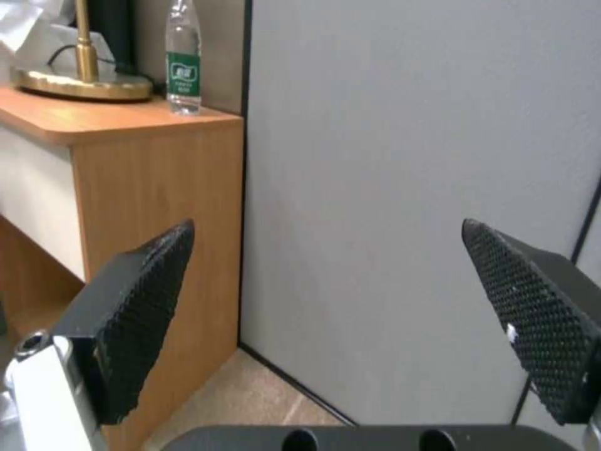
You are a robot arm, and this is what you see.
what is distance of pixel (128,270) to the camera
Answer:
About 8.7 centimeters
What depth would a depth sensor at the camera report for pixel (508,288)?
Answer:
About 9.4 centimeters
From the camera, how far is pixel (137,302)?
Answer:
About 8.2 centimeters
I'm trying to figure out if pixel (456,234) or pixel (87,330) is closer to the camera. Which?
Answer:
Pixel (87,330)
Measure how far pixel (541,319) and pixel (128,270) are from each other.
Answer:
About 11.5 centimeters
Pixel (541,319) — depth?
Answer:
About 8.1 centimeters
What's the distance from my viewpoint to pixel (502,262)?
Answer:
About 9.6 centimeters
